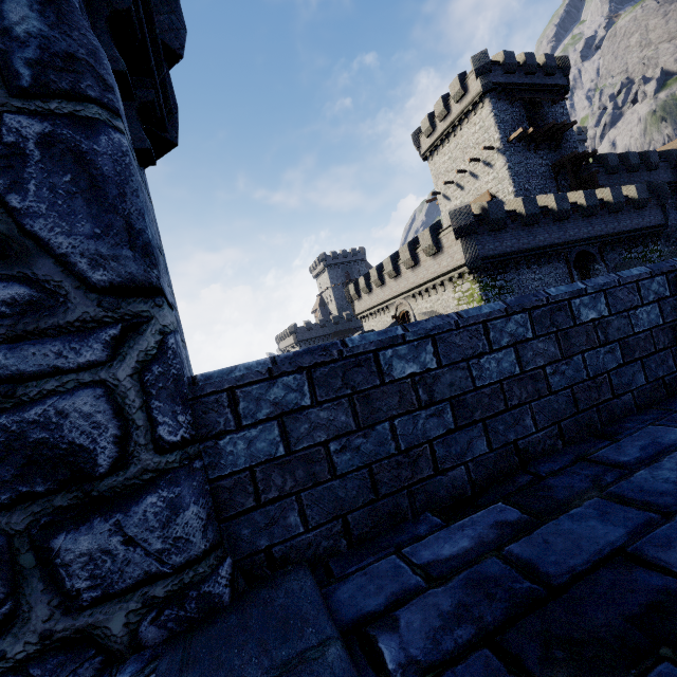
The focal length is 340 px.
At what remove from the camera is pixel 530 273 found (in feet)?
76.6

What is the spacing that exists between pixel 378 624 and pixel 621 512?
3.70 ft

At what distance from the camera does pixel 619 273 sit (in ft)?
8.48

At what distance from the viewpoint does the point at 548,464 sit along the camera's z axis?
2.00 metres

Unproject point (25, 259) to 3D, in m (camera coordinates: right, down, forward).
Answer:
(-1.19, -0.30, 1.29)

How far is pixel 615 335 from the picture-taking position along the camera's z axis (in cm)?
244

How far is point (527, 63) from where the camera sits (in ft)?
101

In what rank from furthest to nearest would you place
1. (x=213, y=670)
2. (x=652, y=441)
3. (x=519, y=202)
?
1. (x=519, y=202)
2. (x=652, y=441)
3. (x=213, y=670)

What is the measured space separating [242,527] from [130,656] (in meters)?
0.55

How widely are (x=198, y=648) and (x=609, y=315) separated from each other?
3039mm

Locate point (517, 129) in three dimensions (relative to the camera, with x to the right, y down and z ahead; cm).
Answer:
(1637, -1907, 3091)

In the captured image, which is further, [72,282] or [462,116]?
[462,116]

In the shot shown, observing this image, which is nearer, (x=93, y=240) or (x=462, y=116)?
(x=93, y=240)

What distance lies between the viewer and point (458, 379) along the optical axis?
1981 millimetres

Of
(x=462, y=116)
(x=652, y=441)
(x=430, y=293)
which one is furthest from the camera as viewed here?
(x=462, y=116)

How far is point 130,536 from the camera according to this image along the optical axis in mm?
1302

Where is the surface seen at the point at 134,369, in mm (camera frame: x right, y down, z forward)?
(-827, 127, 1374)

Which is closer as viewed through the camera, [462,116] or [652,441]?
[652,441]

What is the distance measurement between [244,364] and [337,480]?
0.74 meters

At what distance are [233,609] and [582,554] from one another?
138 cm

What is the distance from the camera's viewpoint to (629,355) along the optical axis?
97.2 inches

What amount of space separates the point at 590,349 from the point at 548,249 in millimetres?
25690

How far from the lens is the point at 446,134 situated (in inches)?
1403
